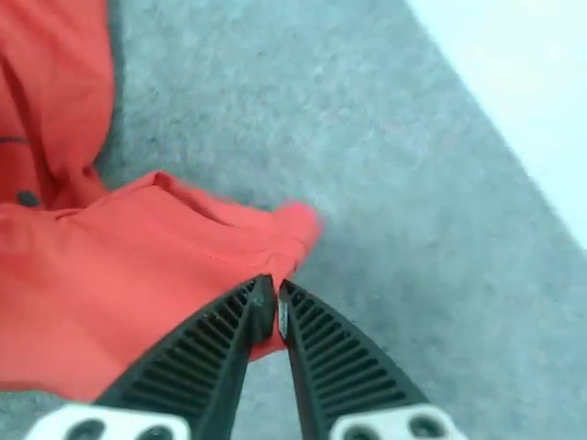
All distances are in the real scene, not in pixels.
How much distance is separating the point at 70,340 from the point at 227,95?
0.166 metres

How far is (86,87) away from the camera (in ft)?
0.719

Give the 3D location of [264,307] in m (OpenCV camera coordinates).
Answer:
(-0.011, 0.026, 0.122)

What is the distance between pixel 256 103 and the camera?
0.891 feet

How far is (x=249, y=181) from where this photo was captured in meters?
0.265

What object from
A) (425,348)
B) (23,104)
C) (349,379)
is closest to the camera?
(349,379)

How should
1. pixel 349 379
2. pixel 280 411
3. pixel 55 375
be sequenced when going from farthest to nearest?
1. pixel 280 411
2. pixel 55 375
3. pixel 349 379

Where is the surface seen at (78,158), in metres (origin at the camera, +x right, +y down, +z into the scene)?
(-0.114, -0.032, 0.211)

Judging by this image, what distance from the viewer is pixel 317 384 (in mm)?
89

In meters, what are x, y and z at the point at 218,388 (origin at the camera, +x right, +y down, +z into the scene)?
(-0.017, 0.035, 0.087)

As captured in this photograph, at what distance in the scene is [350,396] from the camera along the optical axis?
8.6 centimetres

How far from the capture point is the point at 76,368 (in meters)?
0.180

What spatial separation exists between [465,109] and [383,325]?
177 millimetres

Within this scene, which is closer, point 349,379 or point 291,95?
point 349,379

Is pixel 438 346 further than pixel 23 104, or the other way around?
pixel 438 346

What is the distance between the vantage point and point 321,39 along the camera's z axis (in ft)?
0.950

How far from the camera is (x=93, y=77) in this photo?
0.729 feet

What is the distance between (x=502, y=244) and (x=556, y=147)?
0.087 meters

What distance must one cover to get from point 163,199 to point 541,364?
304 mm

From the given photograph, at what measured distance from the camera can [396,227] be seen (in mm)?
295

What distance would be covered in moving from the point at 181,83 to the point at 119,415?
0.225 meters

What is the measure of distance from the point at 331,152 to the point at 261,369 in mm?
149

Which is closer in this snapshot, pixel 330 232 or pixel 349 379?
pixel 349 379
